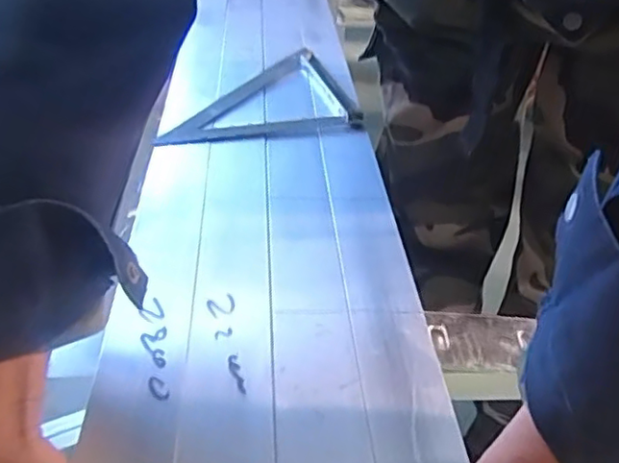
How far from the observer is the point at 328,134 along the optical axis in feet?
1.999

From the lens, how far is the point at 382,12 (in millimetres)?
588

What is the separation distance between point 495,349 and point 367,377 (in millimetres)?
130

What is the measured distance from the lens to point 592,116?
549 mm

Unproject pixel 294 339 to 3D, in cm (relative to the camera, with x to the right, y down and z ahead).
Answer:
(-0.9, 6.7, 39.0)

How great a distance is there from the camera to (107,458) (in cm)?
31.7

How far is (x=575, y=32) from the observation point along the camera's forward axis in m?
0.474

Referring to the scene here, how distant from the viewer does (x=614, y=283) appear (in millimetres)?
237

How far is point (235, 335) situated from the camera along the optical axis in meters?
0.390

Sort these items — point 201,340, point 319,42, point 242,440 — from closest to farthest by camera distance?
point 242,440, point 201,340, point 319,42

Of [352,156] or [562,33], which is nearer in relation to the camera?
[562,33]

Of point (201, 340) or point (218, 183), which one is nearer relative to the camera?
point (201, 340)

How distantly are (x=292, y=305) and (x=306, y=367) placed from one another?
5.3 cm

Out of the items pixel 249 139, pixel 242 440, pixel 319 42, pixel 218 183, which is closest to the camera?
pixel 242 440

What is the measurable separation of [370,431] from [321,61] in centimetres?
50.4

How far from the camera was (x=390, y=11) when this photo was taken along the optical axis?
1.899 ft

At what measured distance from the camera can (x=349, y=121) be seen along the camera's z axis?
2.063 ft

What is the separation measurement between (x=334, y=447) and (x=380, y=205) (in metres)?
0.231

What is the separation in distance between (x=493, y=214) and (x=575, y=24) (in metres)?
0.272

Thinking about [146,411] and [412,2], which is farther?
[412,2]

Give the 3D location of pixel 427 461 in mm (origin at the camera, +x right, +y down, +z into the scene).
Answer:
(61, 119, 322)

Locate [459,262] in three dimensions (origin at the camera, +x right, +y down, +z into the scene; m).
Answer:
(0.172, 0.036, 0.712)

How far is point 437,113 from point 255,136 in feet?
0.573
